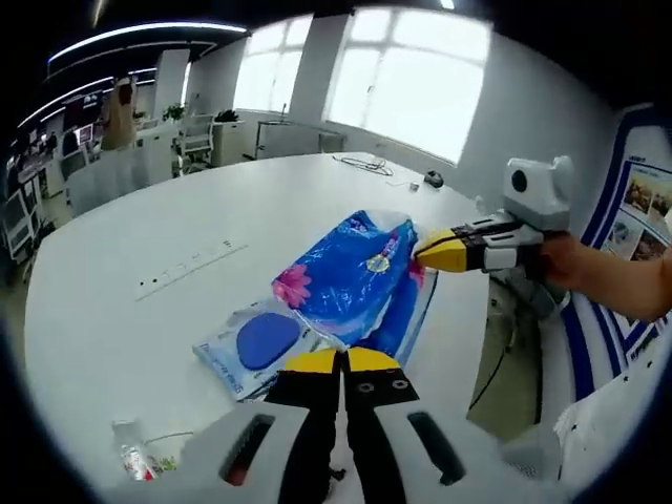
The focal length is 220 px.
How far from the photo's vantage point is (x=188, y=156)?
7.920 feet

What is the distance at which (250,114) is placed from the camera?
3.093 metres

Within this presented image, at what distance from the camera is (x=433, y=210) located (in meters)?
0.998

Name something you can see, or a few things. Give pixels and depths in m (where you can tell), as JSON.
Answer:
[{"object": "white table", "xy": [126, 252]}, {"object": "blue flowered tissue pack", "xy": [352, 268], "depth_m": 0.161}]

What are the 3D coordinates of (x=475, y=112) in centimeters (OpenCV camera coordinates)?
(126.1, -130.1, 151.5)

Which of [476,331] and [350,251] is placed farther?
[476,331]

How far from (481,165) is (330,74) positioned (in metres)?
2.082

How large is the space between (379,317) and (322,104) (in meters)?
2.942

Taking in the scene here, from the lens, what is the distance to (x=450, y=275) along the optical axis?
574mm

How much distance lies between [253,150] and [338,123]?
1.542 metres

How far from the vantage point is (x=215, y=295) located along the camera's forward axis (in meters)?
0.353

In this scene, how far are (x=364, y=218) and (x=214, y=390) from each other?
0.971 feet

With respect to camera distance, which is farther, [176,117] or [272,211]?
[176,117]

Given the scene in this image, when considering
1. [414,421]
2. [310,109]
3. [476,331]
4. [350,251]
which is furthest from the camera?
[310,109]

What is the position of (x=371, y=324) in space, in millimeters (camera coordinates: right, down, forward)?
(19, 49, 140)

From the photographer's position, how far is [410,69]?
5.549 ft

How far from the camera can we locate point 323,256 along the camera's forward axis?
6.43 inches

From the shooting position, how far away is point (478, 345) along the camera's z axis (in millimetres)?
378
